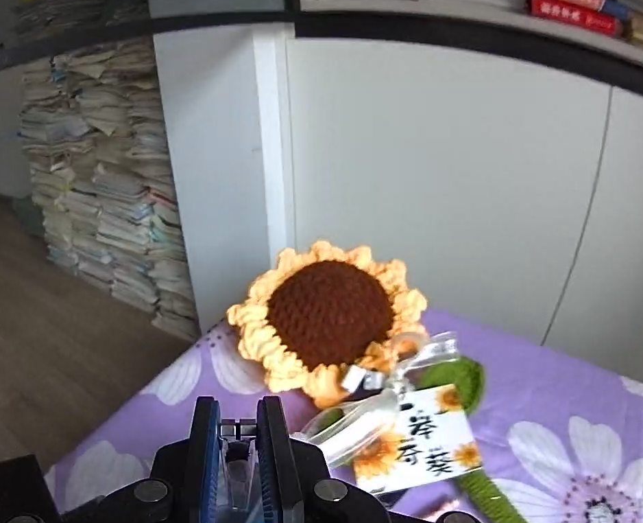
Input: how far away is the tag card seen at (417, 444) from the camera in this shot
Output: around 13.0 in
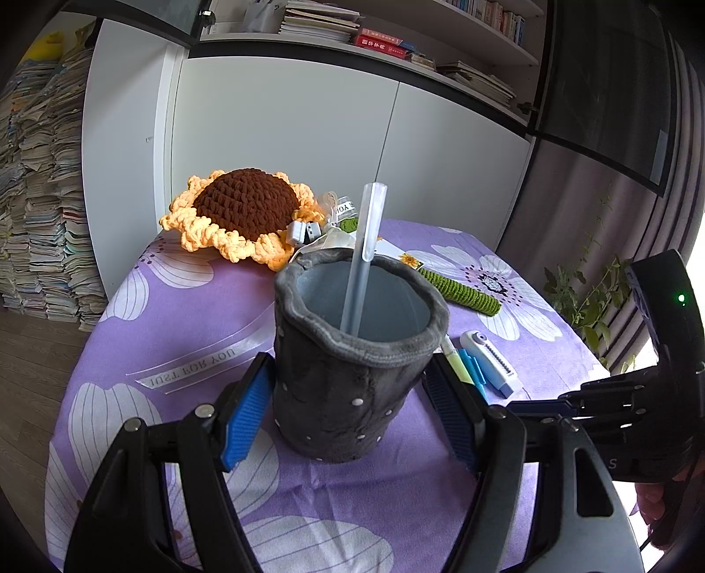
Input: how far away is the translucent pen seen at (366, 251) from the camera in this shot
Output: around 5.0 in
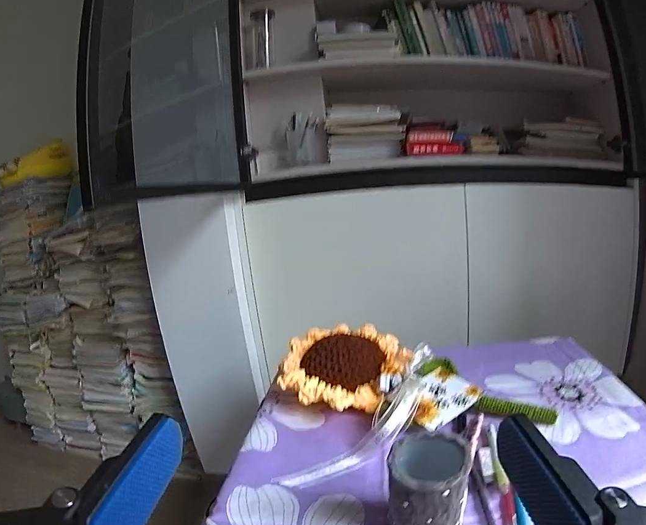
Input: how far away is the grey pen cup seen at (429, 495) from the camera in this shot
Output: around 9.2 in
